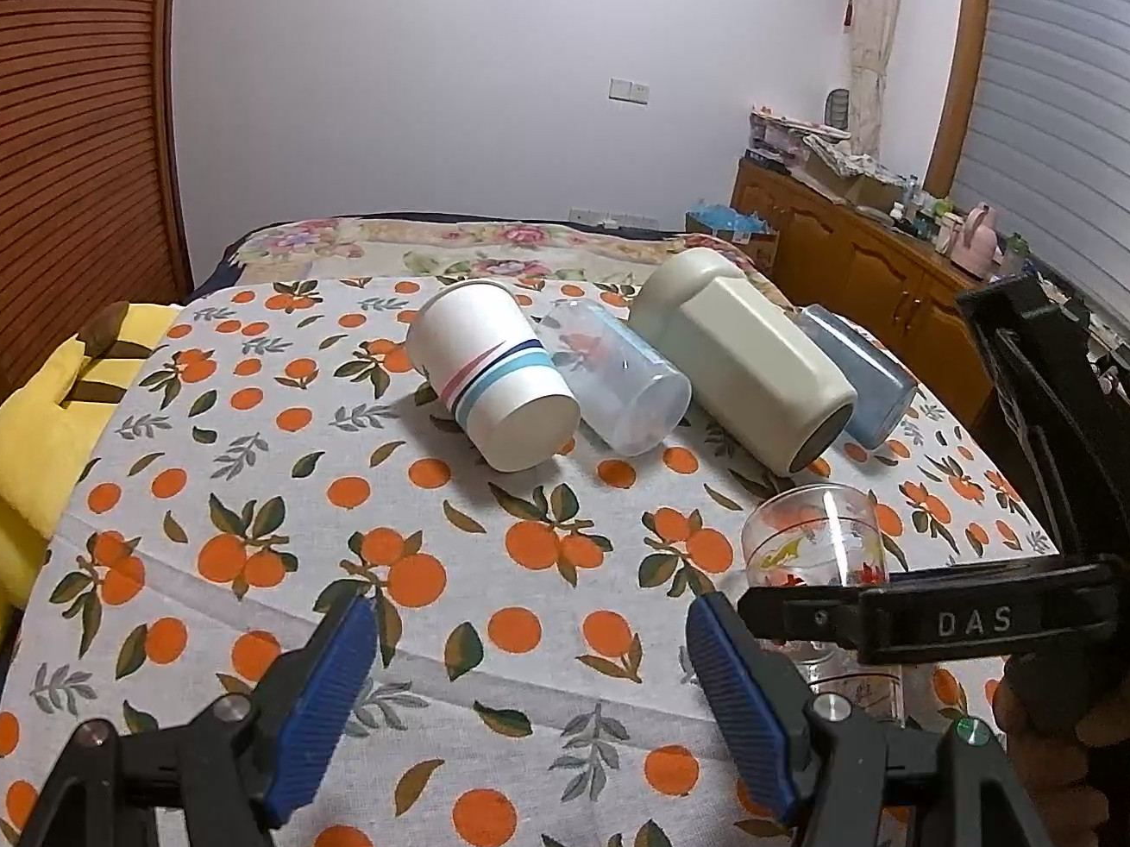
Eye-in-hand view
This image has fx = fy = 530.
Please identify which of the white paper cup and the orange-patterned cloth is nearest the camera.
The orange-patterned cloth.
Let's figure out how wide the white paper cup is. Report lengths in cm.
5.4 cm.
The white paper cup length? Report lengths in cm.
10.2 cm.
